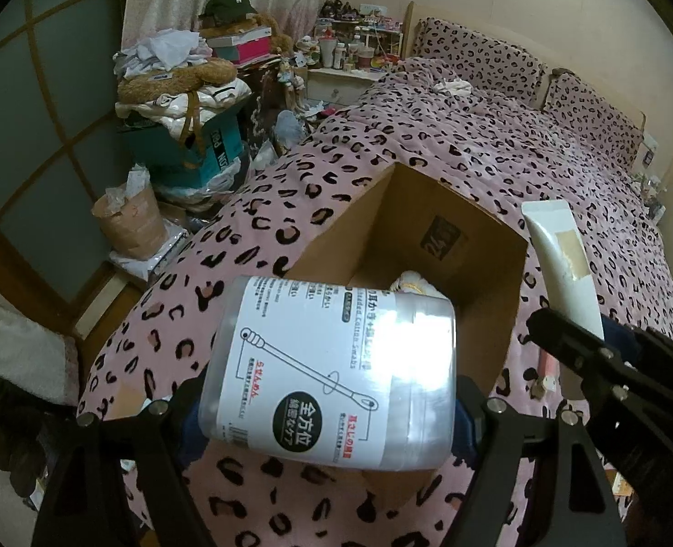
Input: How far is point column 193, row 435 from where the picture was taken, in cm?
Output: Around 6.9 centimetres.
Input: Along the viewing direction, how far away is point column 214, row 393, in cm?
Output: Around 7.3 centimetres.
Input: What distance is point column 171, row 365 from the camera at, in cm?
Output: Around 29.6 centimetres.
